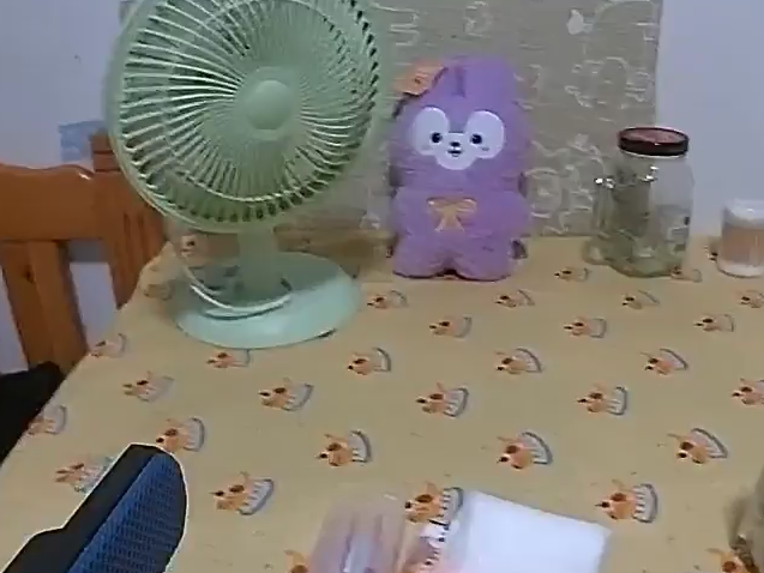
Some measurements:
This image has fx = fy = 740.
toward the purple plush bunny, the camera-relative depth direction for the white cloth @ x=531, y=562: farther
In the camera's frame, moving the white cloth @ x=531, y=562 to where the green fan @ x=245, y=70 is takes 18.9 cm to the left, 26.3 cm up and 17.7 cm forward.
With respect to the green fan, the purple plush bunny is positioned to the right in the frame.
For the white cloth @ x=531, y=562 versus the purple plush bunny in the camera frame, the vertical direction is down.
